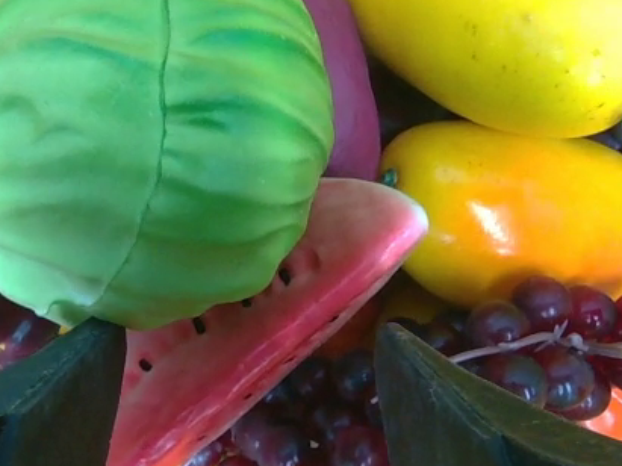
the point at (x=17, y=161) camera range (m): 0.107
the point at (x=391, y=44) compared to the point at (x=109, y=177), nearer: point at (x=109, y=177)
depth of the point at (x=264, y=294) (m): 0.142
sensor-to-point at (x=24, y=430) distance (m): 0.079
